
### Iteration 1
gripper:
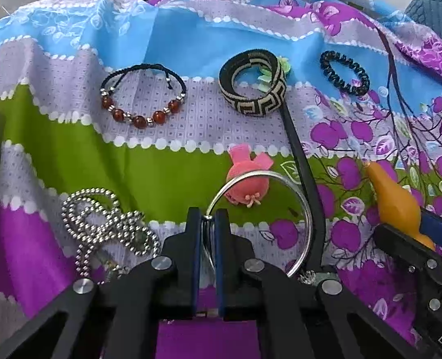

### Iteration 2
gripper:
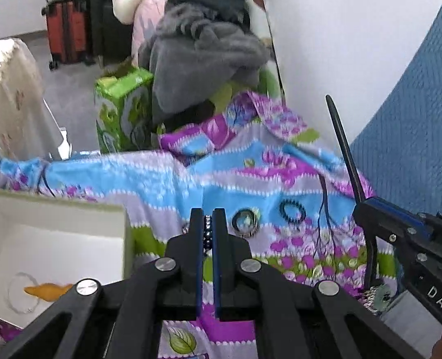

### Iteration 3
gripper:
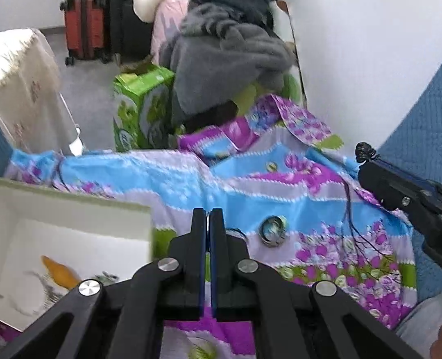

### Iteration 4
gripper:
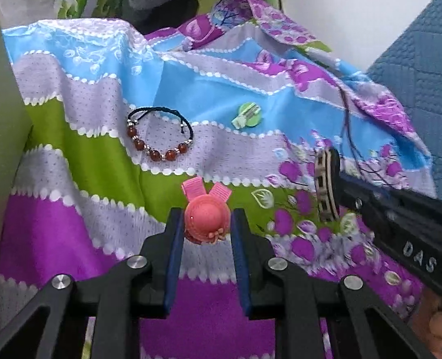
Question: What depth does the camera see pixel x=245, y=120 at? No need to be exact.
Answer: 24 cm.

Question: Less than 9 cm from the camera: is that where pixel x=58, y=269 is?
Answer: No.

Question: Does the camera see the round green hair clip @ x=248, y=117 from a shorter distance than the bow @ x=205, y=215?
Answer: No.

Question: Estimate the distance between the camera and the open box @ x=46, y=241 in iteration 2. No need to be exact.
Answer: 32 cm.

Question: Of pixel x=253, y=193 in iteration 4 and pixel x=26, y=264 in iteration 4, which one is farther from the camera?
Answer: Pixel x=253, y=193 in iteration 4.

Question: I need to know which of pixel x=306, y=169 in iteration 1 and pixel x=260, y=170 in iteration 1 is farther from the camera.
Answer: Pixel x=306, y=169 in iteration 1.

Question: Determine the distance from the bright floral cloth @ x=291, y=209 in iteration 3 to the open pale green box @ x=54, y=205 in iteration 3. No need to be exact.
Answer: 38 cm.

